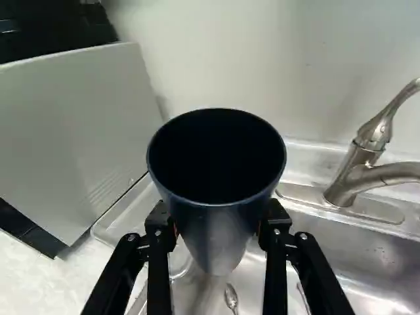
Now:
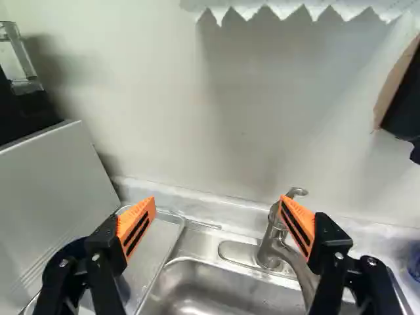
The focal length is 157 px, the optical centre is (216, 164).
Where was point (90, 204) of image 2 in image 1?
[145, 138]
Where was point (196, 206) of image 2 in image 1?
hidden
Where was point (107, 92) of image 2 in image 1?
[160, 12]
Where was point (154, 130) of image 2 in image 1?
[209, 56]
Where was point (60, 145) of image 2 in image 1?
[119, 64]
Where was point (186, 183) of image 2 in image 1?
hidden
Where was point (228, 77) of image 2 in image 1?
out of view
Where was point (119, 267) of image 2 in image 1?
on the gripper
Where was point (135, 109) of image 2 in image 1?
[190, 28]
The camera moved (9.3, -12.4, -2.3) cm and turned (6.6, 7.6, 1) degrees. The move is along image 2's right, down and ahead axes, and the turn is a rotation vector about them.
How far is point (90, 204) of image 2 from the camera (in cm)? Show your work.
Match in image 1: (145, 138)
Lens distortion: small
Corrected for the turn = (145, 138) rotated by (-6.6, -7.6, -1) degrees = (119, 157)
Shift in y = 157 - 204 = -47 px
Pixels from centre = 157 - 164 = -7 px
Depth = (focal length * move down - pixels from centre * move ahead) / shift = (157 * (-12.4) - (-7) * (-2.3)) / (-47) = (-1946.8 - 16.1) / (-47) = -1962.9 / (-47) = 41.8 cm
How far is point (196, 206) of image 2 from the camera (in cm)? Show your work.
Match in image 1: hidden, so can't triangulate
Depth ≈ 49.5 cm
